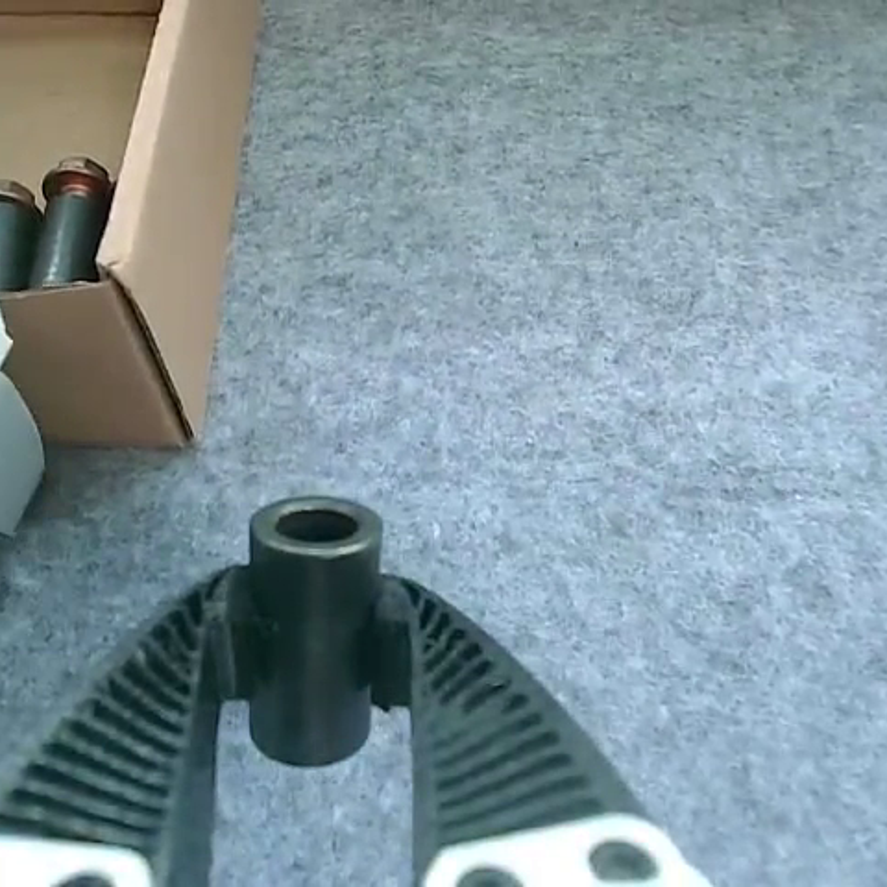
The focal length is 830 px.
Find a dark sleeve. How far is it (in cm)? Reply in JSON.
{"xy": [315, 651], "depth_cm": 12.1}
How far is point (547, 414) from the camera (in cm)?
21.0
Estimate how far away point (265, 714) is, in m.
0.126
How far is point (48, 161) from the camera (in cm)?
26.1
